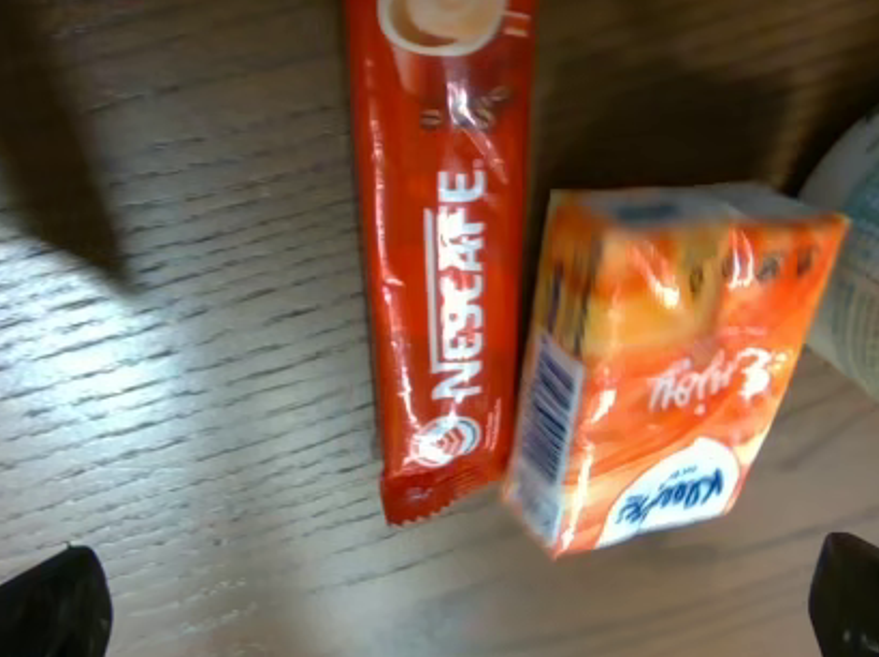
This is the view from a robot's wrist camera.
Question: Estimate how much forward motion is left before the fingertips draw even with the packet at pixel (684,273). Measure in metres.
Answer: 0.038 metres

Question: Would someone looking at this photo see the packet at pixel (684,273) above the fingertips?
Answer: yes

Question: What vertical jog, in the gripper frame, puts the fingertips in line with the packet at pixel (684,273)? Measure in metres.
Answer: 0.035 metres up

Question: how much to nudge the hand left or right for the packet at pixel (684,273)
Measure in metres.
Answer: 0.039 metres to the right

